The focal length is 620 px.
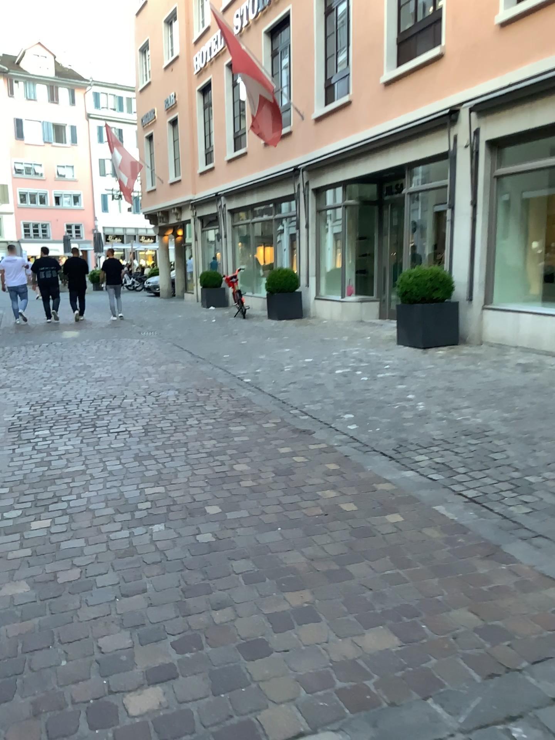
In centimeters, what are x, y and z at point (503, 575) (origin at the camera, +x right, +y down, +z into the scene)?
(88, 83, 240)

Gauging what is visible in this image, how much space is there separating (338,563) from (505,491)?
1262 millimetres

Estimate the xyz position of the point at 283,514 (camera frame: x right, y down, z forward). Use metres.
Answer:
(0.03, 0.75, 3.03)

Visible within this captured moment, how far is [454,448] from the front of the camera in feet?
13.3

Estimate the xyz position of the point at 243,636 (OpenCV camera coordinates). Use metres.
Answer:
(-0.11, 0.90, 2.01)

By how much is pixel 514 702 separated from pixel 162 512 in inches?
73.3

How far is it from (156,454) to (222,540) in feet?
4.63

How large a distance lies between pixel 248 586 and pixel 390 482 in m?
1.38

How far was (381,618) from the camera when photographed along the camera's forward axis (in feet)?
6.88

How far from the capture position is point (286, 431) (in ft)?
15.0

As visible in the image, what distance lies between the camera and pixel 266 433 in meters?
4.50

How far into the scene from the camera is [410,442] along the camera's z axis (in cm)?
422

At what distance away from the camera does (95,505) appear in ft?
10.4

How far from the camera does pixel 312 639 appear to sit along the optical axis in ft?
6.52

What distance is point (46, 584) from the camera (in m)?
2.41

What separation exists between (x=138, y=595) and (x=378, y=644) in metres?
0.90

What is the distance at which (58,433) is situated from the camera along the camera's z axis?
15.1 ft

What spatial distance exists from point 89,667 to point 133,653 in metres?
0.13
